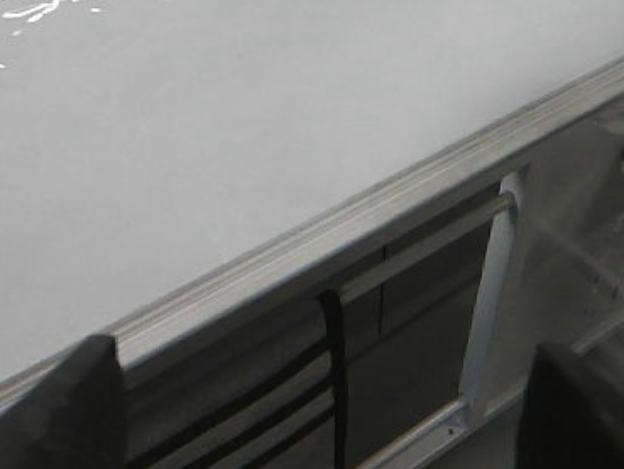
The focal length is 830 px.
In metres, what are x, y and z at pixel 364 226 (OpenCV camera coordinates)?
(0.023, -0.004, 0.368)

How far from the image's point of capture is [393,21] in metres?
0.357

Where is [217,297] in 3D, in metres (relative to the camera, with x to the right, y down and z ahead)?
(-0.039, 0.025, 0.344)

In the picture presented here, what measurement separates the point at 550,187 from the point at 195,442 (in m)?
0.269

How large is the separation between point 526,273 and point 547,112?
0.229 m

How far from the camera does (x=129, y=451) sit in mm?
442

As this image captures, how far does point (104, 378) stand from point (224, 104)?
9.38 inches

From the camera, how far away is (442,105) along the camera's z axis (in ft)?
1.243

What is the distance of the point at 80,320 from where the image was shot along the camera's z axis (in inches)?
12.70

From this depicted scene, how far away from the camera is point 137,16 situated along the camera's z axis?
0.308m

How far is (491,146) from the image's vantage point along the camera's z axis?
393mm

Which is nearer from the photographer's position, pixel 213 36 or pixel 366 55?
pixel 213 36

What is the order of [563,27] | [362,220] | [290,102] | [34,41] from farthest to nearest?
[563,27] → [362,220] → [290,102] → [34,41]

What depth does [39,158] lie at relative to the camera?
0.992 feet

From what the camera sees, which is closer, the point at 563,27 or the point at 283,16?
the point at 283,16

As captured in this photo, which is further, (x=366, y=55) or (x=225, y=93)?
(x=366, y=55)

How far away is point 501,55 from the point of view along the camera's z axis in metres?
0.387

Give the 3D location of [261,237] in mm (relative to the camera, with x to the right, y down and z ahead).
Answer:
(-21, 1, 350)

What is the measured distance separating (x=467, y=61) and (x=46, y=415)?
321mm

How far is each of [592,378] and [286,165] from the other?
25.4 centimetres

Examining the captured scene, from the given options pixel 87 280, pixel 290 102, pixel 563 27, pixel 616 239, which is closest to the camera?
pixel 87 280

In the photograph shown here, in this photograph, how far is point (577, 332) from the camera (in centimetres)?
79.4

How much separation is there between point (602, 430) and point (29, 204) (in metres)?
0.253
